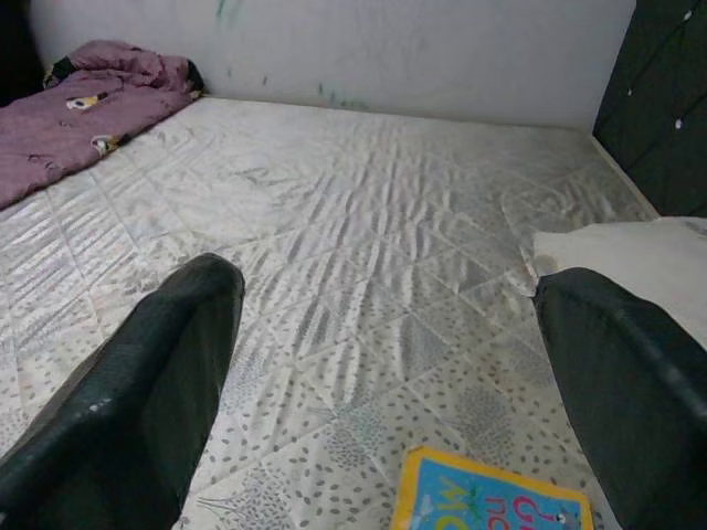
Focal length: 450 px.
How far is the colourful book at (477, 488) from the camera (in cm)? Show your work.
Physical size ≈ 17.9 cm
Edge pixels: (399, 488), (567, 488)
Size in pixels = 567 − 399 = 168 px
Distance = focal length × physical size ÷ size in pixels = 450 × 17.9 ÷ 168 = 47.9 cm
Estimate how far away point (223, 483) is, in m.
0.46
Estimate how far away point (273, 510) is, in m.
0.44
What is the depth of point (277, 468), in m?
0.48
